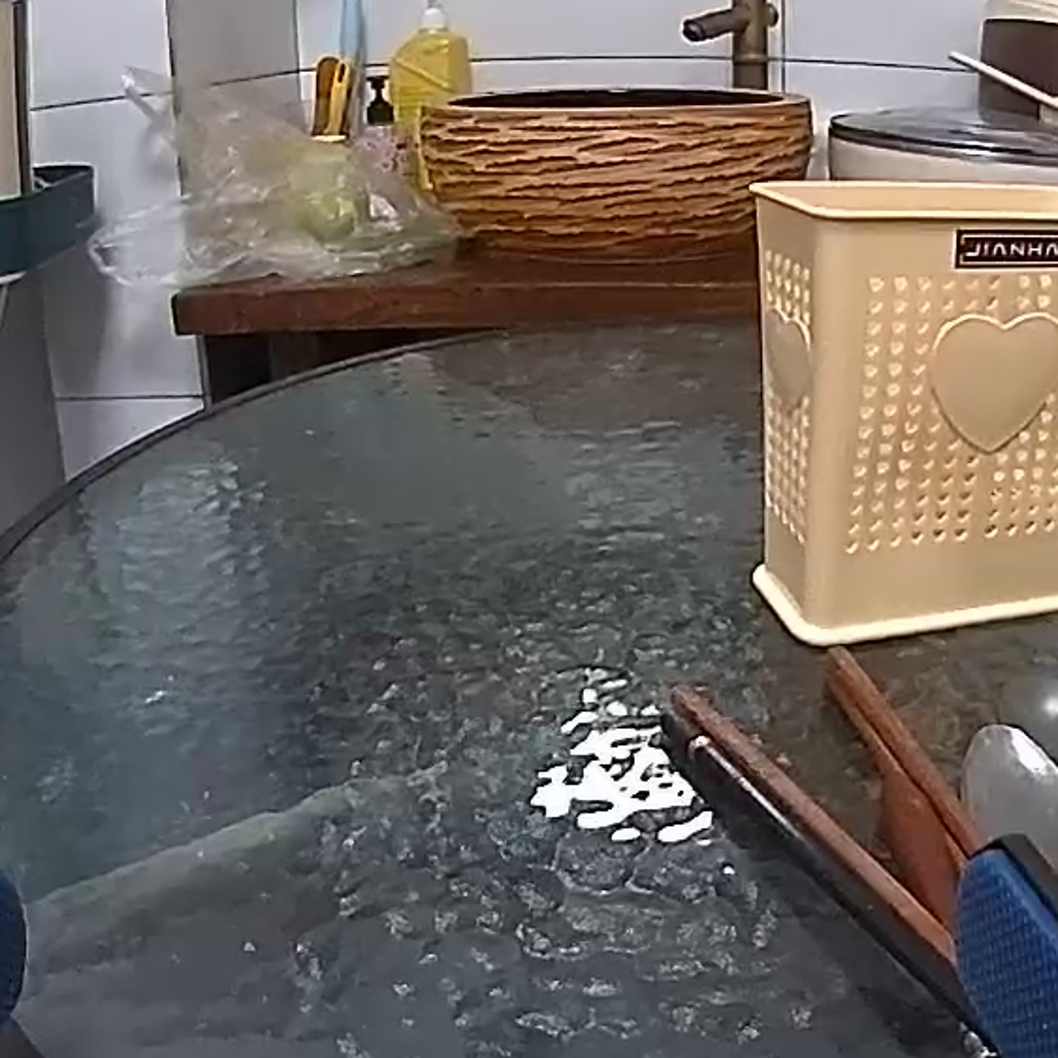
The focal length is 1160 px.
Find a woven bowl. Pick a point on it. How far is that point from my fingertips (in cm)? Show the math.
Where the fingertips would meet: pixel (492, 822), depth ~ 13.1 cm
Woven bowl: pixel (554, 168), depth ~ 96.8 cm
Forward = object depth - fingertip depth = 96.8 - 13.1 = 83.7 cm
Right of the fingertips ~ 5.2 cm
Down from the fingertips ~ -34.0 cm
Total distance = sqrt(forward**2 + right**2 + down**2) = sqrt(83.7**2 + 5.2**2 + (-34.0)**2) = 90.5 cm
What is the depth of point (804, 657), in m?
0.40
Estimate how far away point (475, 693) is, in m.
0.39
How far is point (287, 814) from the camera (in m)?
0.33
